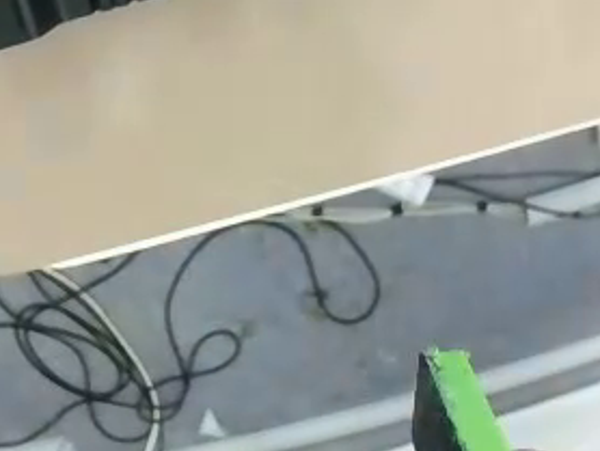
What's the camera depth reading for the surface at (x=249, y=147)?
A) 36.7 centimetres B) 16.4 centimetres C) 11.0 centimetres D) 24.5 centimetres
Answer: A
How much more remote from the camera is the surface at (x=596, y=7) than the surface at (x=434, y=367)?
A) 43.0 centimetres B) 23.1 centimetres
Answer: B
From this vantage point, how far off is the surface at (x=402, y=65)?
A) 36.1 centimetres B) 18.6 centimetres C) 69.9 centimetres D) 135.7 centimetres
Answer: A
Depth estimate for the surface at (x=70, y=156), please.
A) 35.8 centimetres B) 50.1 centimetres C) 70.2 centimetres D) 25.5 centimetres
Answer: A
